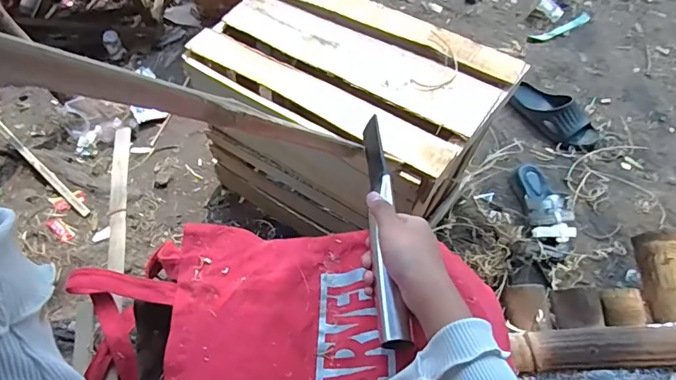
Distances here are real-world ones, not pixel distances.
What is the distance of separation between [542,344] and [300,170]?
53.2 cm

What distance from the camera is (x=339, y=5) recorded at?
0.91m

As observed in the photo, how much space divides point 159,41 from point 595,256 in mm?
1331

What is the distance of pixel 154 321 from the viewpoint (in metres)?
0.49

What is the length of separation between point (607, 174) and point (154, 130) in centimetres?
116.9

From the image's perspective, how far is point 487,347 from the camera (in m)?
0.36

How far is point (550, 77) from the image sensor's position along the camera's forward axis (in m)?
1.41

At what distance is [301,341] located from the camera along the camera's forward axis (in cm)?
46.4

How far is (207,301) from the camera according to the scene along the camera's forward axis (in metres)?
0.46

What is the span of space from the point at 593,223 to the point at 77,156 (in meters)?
1.30

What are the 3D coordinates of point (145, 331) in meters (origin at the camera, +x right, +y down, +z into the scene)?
(-0.211, 0.154, 0.488)

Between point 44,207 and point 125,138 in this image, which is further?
point 44,207

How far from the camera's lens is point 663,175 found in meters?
1.25

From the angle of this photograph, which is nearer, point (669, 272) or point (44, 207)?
point (669, 272)

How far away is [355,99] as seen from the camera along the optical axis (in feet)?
2.63

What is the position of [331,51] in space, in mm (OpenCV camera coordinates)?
(-16, -240, 852)

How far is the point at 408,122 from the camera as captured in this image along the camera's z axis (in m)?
0.78

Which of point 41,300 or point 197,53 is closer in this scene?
point 41,300

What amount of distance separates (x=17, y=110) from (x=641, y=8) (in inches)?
72.70

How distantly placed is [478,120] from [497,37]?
843 mm

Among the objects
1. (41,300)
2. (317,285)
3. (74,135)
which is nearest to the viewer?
(41,300)

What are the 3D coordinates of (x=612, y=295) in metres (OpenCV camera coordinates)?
(0.309, 0.122, 0.563)

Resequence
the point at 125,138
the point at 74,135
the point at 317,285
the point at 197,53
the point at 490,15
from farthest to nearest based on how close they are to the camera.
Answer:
the point at 490,15, the point at 74,135, the point at 197,53, the point at 125,138, the point at 317,285
